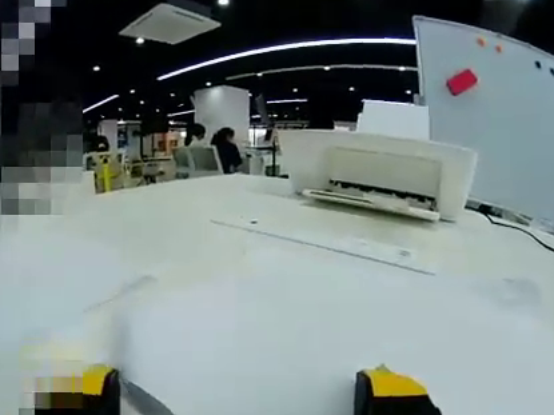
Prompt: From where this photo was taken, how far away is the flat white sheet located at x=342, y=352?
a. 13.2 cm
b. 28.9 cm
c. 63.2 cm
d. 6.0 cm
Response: a. 13.2 cm

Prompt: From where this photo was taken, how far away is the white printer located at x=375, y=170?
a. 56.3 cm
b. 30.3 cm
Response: a. 56.3 cm

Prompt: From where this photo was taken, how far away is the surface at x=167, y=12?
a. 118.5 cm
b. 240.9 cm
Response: b. 240.9 cm

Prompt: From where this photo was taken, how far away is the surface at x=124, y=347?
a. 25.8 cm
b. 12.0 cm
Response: b. 12.0 cm

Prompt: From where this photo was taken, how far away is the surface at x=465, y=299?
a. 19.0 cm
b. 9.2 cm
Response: a. 19.0 cm

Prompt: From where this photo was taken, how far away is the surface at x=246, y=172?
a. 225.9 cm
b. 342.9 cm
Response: b. 342.9 cm

